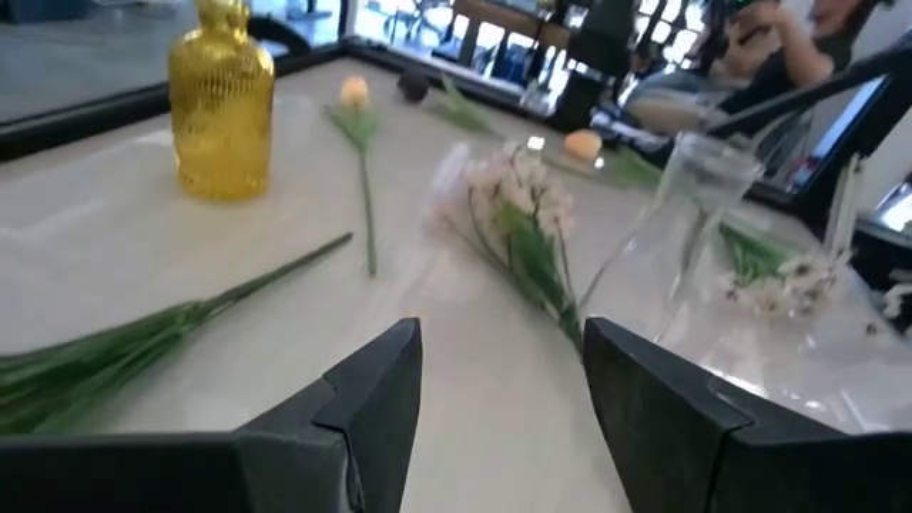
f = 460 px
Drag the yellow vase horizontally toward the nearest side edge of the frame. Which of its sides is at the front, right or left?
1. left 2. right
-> 1
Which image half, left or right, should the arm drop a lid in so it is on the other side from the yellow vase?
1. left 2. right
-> 2
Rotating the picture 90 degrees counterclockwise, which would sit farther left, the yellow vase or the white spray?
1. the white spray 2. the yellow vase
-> 2
